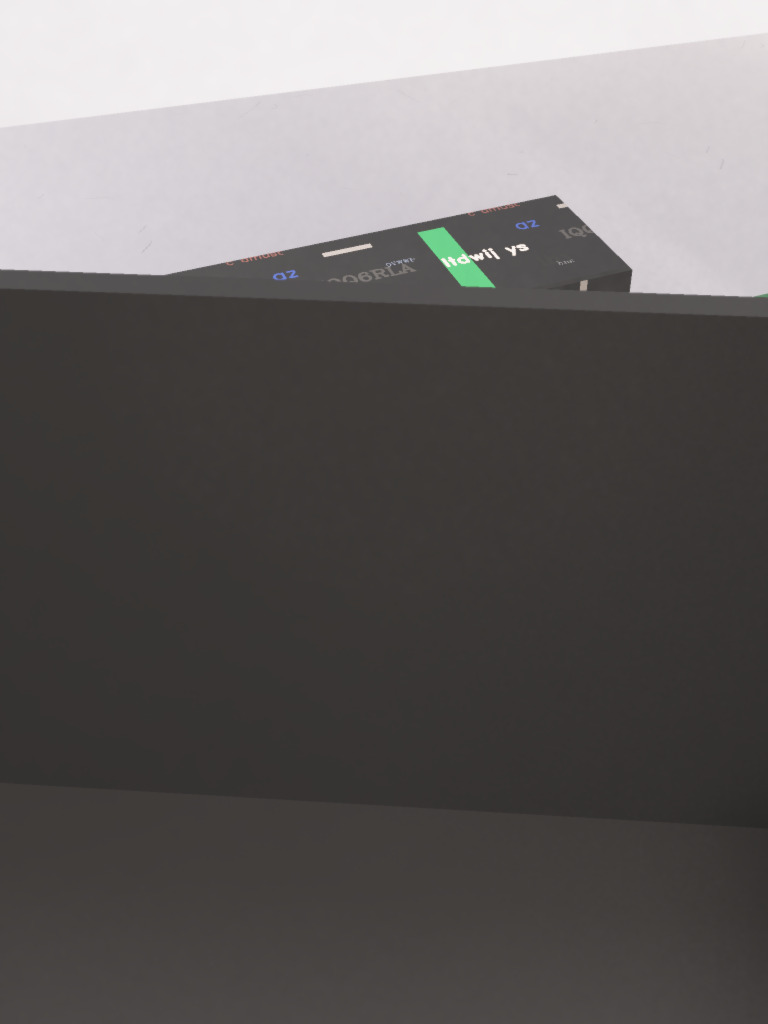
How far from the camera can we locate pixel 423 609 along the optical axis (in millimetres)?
242

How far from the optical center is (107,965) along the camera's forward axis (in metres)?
0.25

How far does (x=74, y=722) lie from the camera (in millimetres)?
269

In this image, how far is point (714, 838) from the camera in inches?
10.71

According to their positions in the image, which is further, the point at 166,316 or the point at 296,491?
the point at 296,491

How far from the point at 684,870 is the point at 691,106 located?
13.62 inches

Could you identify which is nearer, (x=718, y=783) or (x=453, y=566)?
(x=453, y=566)

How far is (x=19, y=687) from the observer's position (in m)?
0.26

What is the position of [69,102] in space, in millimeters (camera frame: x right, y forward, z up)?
(-476, 2118, 619)

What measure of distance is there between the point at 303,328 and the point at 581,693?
0.09 meters

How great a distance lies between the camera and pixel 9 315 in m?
0.21

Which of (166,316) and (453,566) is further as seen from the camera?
(453,566)

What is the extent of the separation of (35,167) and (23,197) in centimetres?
2.2

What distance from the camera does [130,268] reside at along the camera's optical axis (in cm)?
44.0

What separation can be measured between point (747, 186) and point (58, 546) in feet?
1.06

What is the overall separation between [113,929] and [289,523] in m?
0.09

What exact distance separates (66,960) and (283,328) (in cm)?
12.5

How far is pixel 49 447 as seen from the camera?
0.23 meters

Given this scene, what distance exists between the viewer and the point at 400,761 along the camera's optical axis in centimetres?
26.9

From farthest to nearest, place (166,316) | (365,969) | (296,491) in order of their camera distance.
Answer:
1. (365,969)
2. (296,491)
3. (166,316)

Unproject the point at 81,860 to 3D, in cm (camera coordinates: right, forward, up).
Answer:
(-5.8, 26.9, -6.7)

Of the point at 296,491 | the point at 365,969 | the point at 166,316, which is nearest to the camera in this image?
the point at 166,316

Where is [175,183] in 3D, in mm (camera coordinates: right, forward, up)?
(-72, 482, 113)
